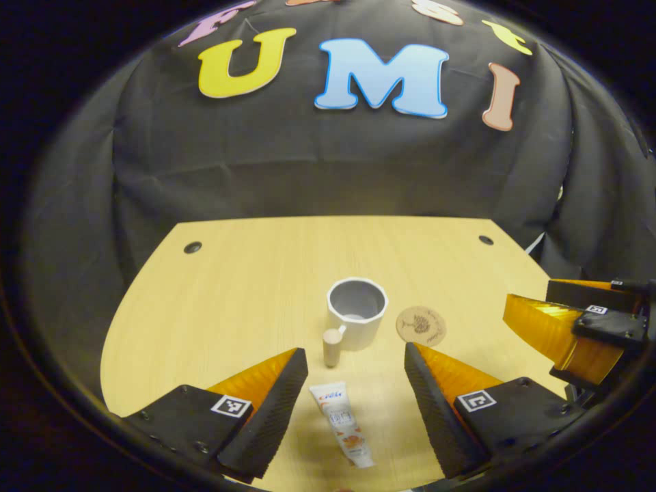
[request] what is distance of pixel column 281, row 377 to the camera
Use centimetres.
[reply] Approximately 9.8 cm.
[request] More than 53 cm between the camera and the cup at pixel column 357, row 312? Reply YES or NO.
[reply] NO
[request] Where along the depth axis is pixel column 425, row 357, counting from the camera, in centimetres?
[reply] Its depth is about 10.5 cm.
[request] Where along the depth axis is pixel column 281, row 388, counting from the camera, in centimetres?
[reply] Somewhere near 8.8 cm.
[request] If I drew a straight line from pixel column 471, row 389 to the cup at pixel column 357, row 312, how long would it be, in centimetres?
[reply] It comes to 33.3 cm.
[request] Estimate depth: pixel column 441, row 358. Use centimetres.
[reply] Somewhere near 9.9 cm.
